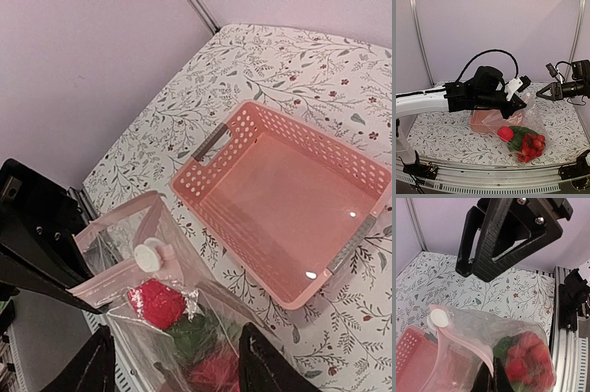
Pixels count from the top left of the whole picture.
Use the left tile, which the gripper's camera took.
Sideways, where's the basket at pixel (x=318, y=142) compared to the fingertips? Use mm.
For the basket at pixel (x=318, y=142): 215 millimetres to the right.
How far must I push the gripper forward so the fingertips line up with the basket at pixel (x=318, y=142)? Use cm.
29.9 centimetres in the pointing direction.
